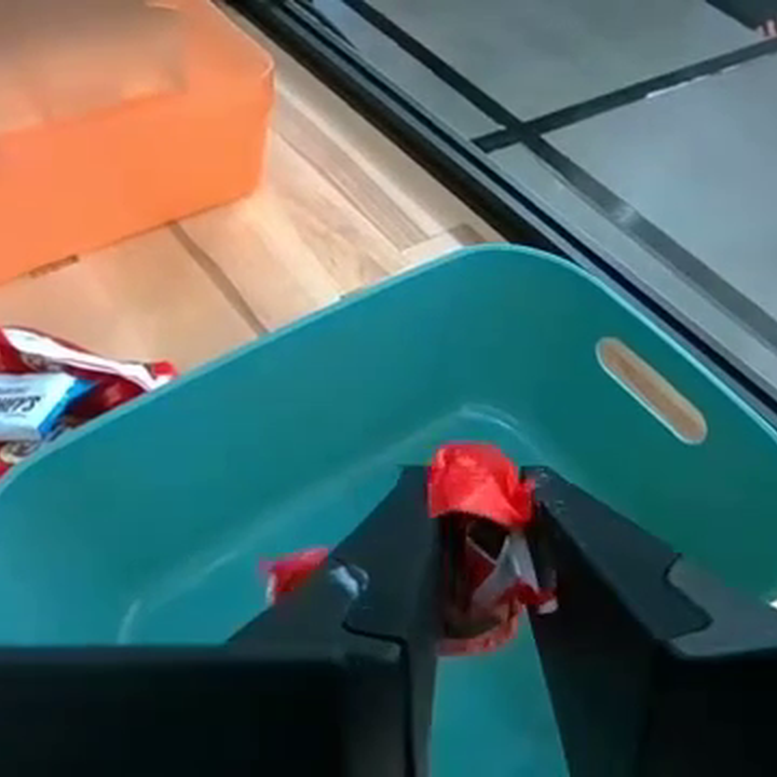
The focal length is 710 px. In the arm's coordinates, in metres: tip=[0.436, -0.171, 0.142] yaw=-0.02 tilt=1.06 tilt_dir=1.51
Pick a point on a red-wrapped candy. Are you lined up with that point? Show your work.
Red-wrapped candy: at (478, 501)
Where the gripper would land, going straight down: (496, 502)
Offset right in the picture ≈ -0.005 m
Offset up in the picture ≈ -0.007 m
Picture right, in the arm's axes = (cos(yaw), sin(yaw)) = (cos(-0.02), sin(-0.02)) = (1.000, -0.020)
Picture up, in the arm's axes = (-sin(yaw), cos(yaw)) = (0.020, 1.000)
Move = offset right × picture right + offset up × picture up = -0.005 × (1.000, -0.020) + (-0.007) × (0.020, 1.000) = (-0.005, -0.007) m
New position = tip + move = (0.436, -0.171) + (-0.005, -0.007) = (0.431, -0.178) m
Length of the move = √((-0.005)² + (-0.007)²) = 0.009 m
Lined up (within 0.02 m)? 0.009 < 0.02, so yes
